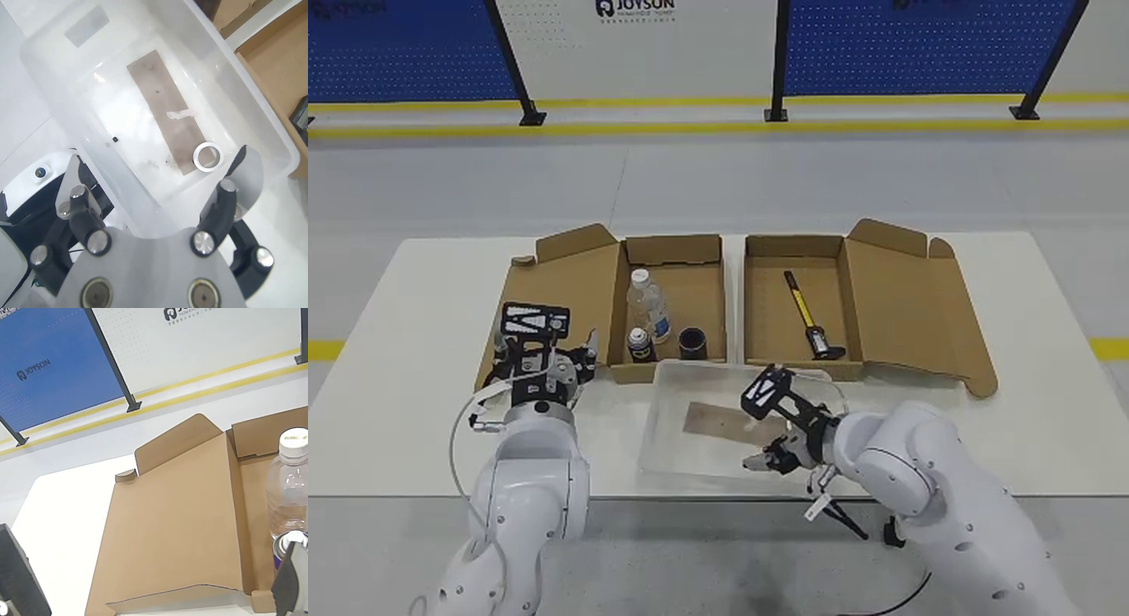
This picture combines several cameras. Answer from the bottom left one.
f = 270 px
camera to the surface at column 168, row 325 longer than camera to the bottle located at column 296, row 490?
yes

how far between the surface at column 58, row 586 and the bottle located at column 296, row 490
0.43 metres

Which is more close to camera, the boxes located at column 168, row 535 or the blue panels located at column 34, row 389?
the boxes

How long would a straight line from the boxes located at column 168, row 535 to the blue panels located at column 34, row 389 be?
2.87 metres

